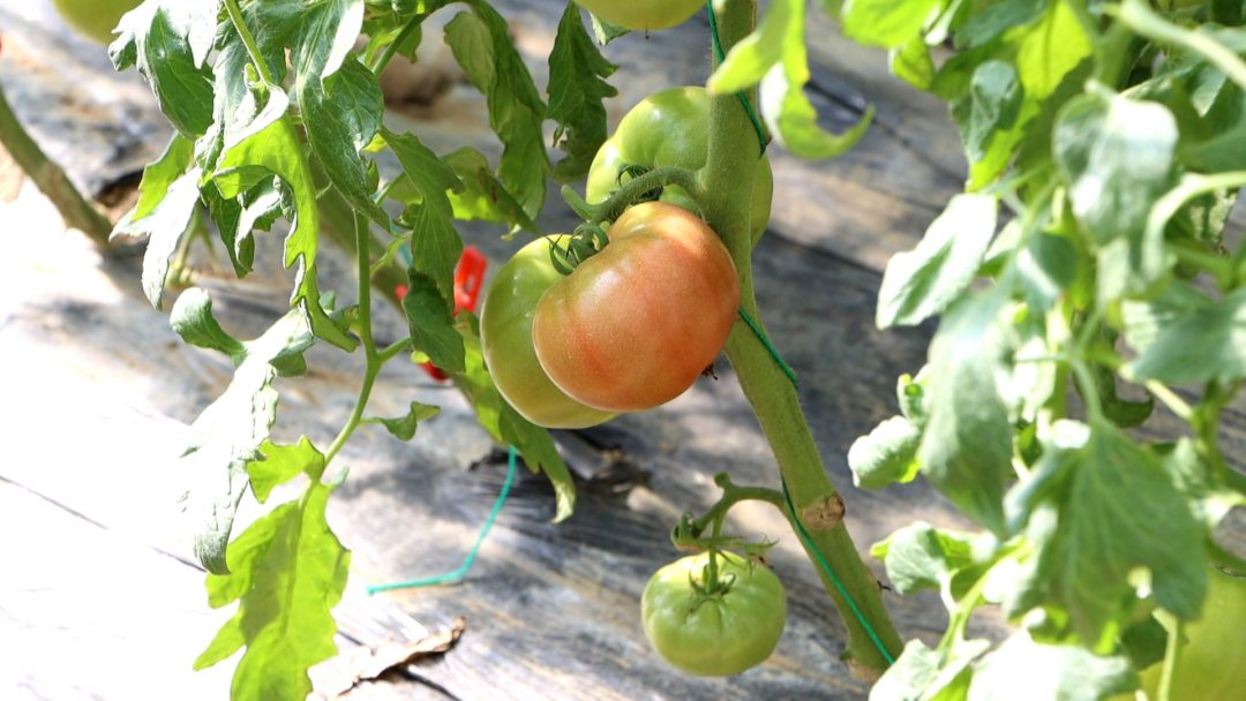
How far off is the tomato stem at [363, 339] from the sunlit leaf at [234, 435]? 6.4 cm
how far away is the tomato stem at [363, 339] from the camera in this shot 52.0 cm
